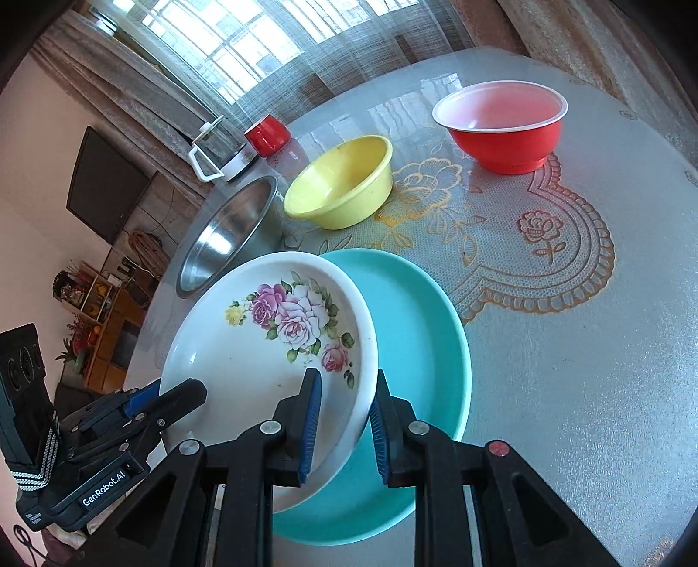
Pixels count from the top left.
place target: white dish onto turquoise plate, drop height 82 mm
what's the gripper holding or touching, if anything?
It's gripping the edge of a white dish with a floral print.
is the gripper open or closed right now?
It's partly closed, with the jaws pinched around the rim of a dish.
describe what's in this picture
A robot gripper holds a flower-printed white dish over a turquoise plate on a table, with yellow, red and metal bowls and a red cup nearby and a curtained window behind.
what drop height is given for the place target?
The drop height given is 82 mm.
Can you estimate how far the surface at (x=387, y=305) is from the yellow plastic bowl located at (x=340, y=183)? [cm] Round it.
Approximately 17 cm
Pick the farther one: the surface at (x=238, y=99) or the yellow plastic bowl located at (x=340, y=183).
The surface at (x=238, y=99)
